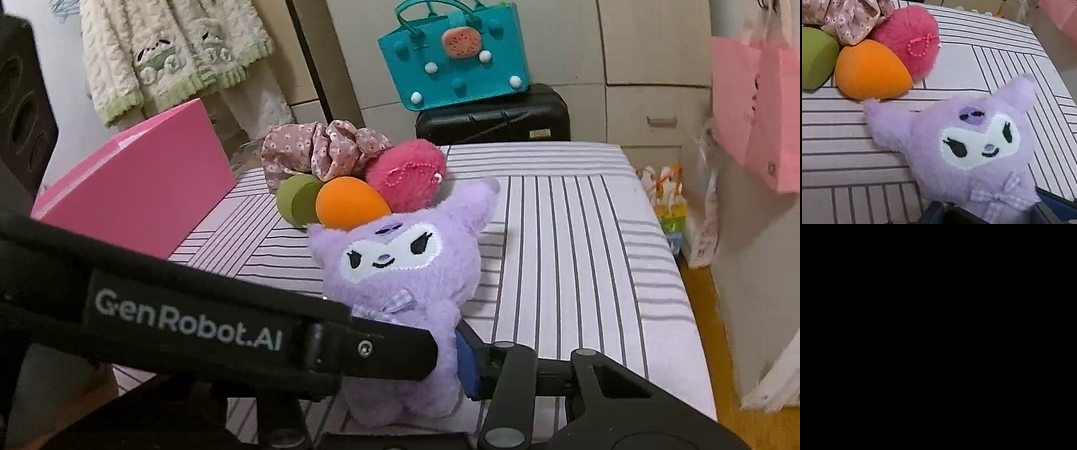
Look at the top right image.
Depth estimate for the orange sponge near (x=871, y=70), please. Roughly 0.178 metres
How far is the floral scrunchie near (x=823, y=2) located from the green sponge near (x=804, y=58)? Roughly 0.036 metres
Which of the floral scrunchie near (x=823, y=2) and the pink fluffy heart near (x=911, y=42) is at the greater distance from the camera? The pink fluffy heart
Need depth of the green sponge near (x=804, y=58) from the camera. Roughly 0.171 metres
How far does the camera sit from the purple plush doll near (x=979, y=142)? Roughly 0.153 metres
